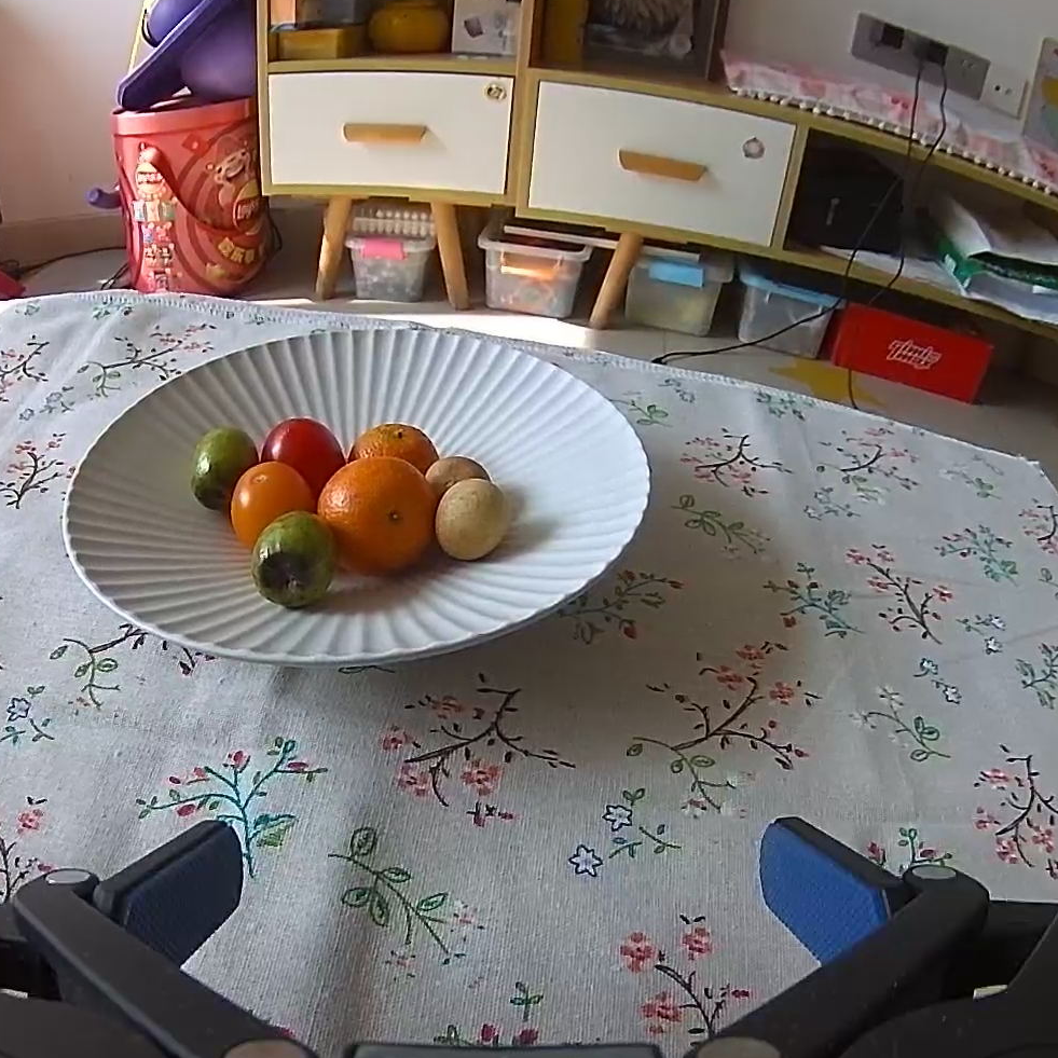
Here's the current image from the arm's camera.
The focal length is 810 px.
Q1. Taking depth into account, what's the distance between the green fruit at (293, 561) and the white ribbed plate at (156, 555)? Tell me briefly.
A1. Approximately 5.7cm.

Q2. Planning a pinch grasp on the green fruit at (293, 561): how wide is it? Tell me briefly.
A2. About 2.6cm across.

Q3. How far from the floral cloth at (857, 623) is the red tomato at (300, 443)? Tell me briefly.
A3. Close to 22.6cm.

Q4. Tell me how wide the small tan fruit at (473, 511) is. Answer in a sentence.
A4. My estimate is 2.4cm.

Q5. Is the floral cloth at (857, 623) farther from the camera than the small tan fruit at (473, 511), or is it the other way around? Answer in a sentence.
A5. The floral cloth is more distant.

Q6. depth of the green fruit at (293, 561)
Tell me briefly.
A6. Maybe 23.6cm.

